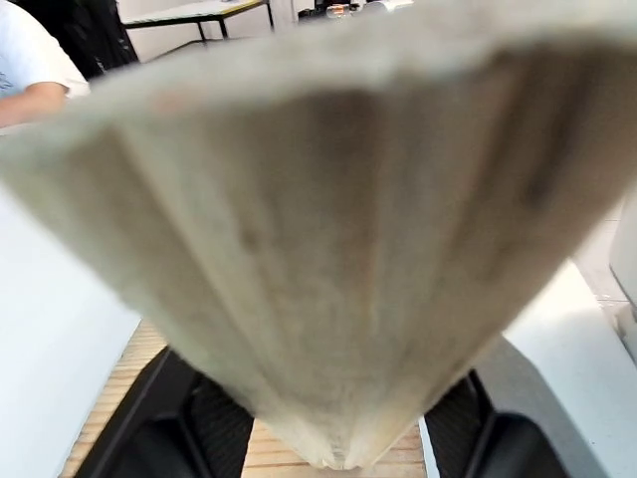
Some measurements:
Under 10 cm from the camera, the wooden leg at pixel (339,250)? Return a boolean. true
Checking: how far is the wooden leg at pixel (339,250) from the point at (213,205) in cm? 1.8 cm
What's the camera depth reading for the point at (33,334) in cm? 29.4 cm
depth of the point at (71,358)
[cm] 27.3 cm
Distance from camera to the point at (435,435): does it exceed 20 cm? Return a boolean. false
